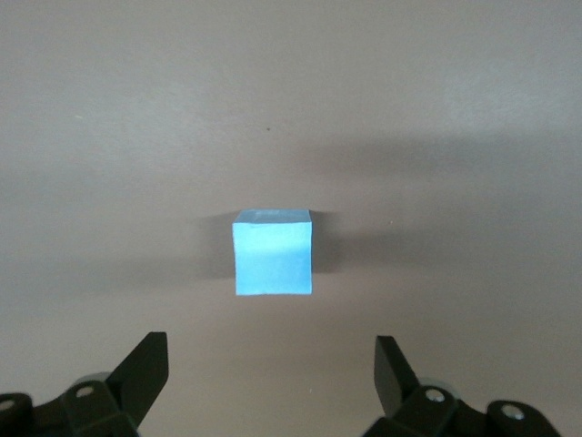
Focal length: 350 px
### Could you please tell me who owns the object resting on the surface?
Sorry, I can't tell from the photo.

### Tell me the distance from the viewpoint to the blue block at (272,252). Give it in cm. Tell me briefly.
Depth: 26.5 centimeters.

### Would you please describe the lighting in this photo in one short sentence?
The lighting is rather dim and uneven, with soft shadows across the surface.

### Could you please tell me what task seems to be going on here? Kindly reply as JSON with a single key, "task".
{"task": "a gripper appears to be approaching a block, possibly to pick it up"}

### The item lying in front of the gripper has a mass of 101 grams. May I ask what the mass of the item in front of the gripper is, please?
101 grams

